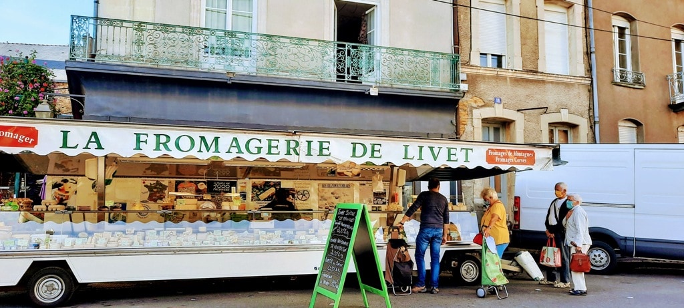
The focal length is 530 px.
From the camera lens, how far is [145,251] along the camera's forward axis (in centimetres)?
741

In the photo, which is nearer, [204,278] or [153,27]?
[204,278]

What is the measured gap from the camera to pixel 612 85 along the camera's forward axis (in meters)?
15.3

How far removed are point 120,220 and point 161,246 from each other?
2.40ft

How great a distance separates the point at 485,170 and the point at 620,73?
25.4ft

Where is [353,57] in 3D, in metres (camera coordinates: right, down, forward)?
(0.26, -2.30, 12.65)

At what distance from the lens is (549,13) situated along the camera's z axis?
50.4ft

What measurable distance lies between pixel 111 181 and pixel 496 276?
7093 millimetres

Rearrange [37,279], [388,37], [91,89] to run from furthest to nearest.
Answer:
[388,37]
[91,89]
[37,279]

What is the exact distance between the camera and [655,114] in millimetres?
15820

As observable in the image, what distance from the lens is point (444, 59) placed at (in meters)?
13.4

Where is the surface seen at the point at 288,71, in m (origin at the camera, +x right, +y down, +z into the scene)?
(-1.19, -1.85, 11.88)

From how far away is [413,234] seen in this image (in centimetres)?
887

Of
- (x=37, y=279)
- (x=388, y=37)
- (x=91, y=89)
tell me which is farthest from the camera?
(x=388, y=37)

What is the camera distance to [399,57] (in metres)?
13.1

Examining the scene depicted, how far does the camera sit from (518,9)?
14.6m

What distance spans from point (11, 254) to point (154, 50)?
5662 mm

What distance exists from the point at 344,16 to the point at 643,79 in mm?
9137

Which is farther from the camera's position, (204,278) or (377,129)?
(377,129)

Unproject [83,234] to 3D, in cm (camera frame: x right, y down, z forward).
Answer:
(-362, 112, 740)

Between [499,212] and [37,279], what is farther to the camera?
[499,212]

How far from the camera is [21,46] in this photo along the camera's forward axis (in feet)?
61.1

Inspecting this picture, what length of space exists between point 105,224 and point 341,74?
6347 millimetres
